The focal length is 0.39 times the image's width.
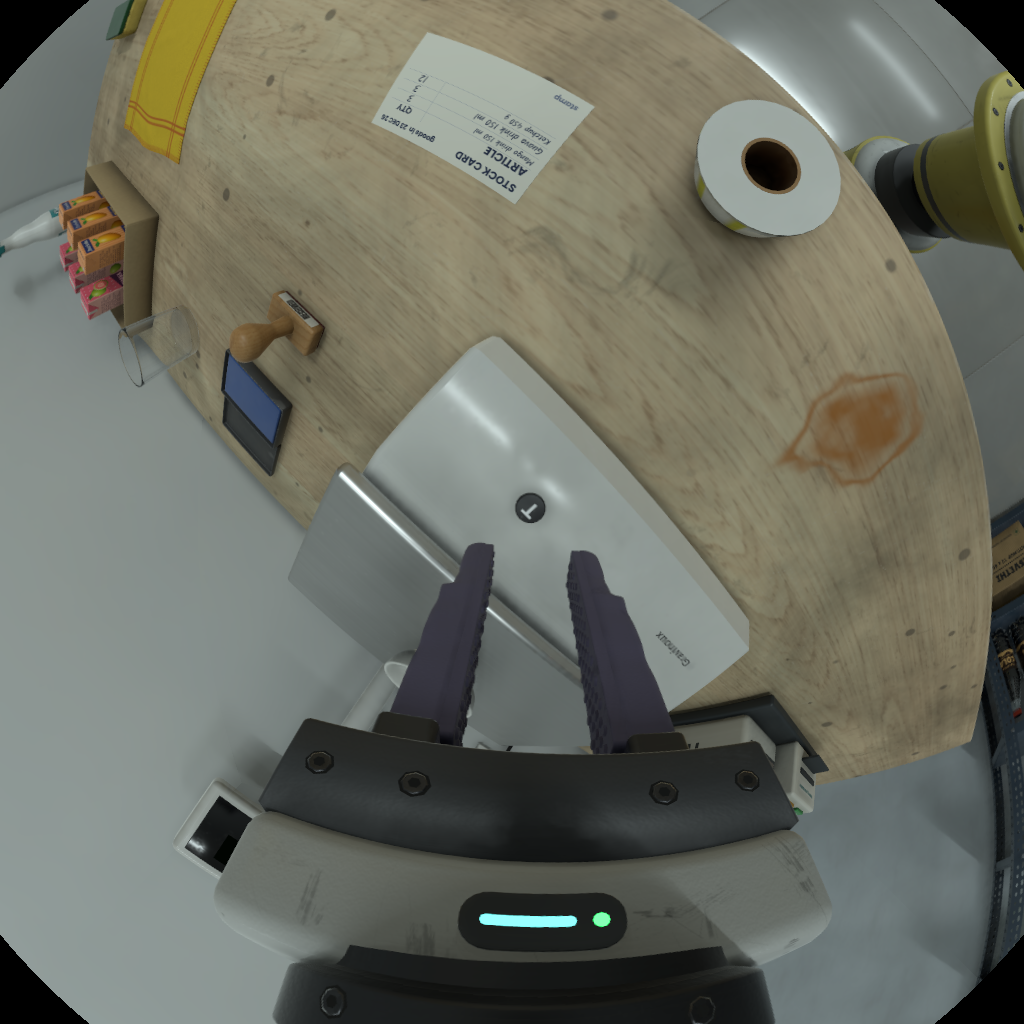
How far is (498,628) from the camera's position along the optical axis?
0.823 ft

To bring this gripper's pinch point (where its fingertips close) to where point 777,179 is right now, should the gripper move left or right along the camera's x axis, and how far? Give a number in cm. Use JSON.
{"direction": "right", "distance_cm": 11.6}

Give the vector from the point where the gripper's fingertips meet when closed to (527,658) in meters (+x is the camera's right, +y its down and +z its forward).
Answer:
(0.003, 0.078, 0.095)

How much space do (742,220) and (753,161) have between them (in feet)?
0.20

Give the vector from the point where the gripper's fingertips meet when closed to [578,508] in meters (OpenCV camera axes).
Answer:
(0.031, -0.024, 0.067)

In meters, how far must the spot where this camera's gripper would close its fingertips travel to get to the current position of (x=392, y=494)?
0.12

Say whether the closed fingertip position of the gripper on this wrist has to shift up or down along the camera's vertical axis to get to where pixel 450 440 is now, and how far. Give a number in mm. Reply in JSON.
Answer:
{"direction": "up", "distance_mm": 63}

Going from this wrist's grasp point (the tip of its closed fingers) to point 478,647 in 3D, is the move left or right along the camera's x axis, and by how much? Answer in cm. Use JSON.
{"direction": "left", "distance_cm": 1.8}

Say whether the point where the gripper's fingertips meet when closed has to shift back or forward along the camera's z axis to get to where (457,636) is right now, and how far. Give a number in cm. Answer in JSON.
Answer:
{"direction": "back", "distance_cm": 6.6}

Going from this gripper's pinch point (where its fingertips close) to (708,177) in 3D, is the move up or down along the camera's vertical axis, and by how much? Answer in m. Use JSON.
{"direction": "up", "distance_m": 0.152}

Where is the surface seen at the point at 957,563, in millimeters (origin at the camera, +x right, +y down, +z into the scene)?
(354, 41, 172)

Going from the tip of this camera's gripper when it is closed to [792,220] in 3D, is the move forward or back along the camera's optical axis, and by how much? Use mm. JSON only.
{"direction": "back", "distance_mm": 68}

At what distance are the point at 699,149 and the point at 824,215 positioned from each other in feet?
0.18

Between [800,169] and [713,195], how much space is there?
0.04 m

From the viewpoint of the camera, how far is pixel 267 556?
1.525 feet

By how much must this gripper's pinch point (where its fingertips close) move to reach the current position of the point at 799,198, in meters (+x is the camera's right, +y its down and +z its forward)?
(0.103, -0.143, -0.075)

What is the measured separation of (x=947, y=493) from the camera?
157mm

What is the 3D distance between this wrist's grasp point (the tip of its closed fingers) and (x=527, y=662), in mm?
129

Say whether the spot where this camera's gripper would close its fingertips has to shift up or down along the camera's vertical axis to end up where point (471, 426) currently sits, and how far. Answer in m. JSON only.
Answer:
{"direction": "up", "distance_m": 0.070}

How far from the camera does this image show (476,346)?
0.692 ft
